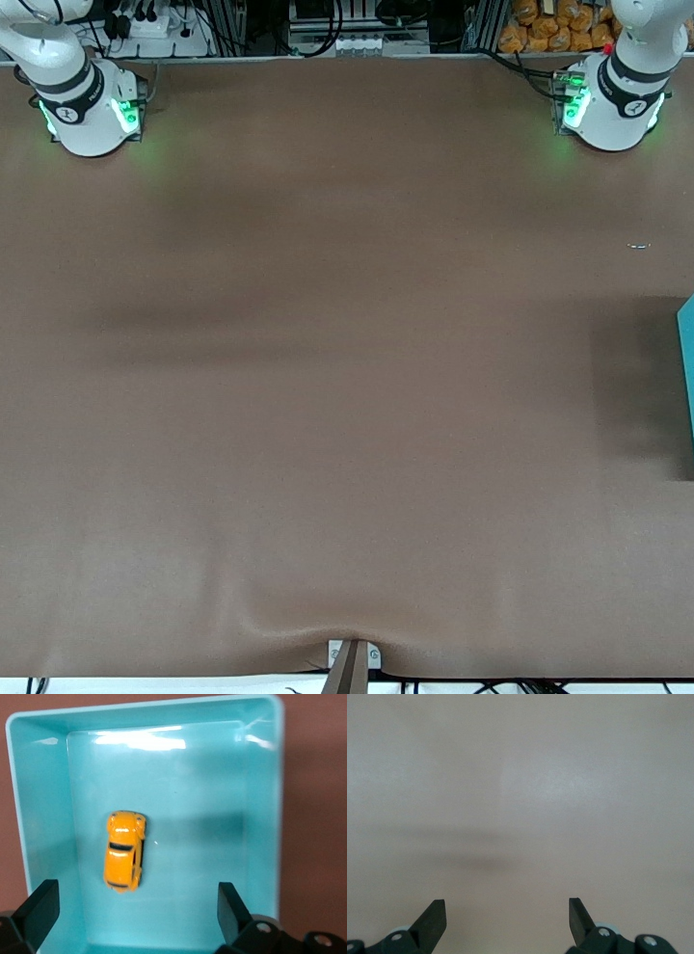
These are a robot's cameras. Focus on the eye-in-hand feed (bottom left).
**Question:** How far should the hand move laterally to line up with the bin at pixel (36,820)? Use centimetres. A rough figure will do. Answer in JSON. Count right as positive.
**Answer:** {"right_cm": -12}

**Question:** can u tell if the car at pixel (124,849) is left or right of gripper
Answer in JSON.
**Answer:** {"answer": "left"}

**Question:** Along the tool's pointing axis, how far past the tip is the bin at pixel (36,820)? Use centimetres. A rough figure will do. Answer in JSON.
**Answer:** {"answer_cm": 12}

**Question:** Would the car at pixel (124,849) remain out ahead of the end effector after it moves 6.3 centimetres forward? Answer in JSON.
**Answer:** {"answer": true}

